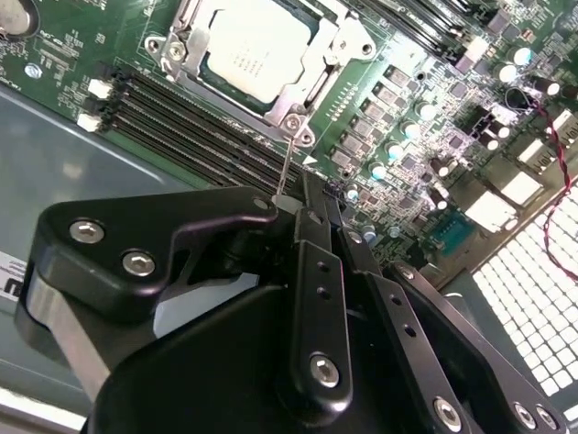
How far away does the green motherboard at [77, 51] sit from the point where this was shot?

I'd estimate 18.8 centimeters.

How much is the distance from the green motherboard at [77, 51] to the spot at pixel [268, 363]?

Roughly 19.8 centimeters.

How far does the camera sit from the spot at pixel [348, 310]?

Somewhere near 9.5 centimeters.

